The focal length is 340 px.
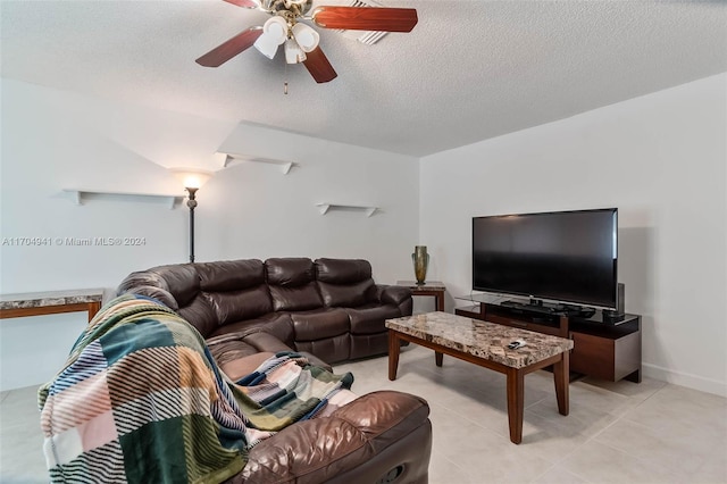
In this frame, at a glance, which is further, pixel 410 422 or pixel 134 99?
pixel 134 99

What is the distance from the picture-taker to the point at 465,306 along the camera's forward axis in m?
4.23

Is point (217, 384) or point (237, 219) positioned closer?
point (217, 384)

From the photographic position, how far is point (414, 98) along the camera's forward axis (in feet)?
9.64

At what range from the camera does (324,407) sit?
4.63ft

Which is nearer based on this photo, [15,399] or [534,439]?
[534,439]

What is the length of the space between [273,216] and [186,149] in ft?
3.54

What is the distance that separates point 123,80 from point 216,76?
0.75m

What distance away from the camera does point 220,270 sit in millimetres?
3133

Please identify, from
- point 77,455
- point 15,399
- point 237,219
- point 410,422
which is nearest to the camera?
point 77,455

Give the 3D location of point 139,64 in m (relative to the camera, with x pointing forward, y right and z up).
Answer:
(2.39, -1.57, 1.24)

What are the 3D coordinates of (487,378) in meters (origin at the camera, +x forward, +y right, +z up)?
(2.88, 1.05, -1.15)

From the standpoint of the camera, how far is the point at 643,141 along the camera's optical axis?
2.94 m

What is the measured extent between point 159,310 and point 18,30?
7.45 feet

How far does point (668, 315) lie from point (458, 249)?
2.18 meters

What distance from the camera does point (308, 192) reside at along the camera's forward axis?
4.12 meters

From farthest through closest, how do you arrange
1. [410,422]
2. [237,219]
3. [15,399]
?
[237,219]
[15,399]
[410,422]

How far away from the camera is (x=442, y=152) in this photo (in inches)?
188

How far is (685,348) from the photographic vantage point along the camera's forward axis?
2.72m

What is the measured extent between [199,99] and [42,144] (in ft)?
4.16

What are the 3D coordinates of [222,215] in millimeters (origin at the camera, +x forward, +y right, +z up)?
(3539, -1465, 276)

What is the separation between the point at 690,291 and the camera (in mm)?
2701

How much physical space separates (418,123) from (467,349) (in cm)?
239
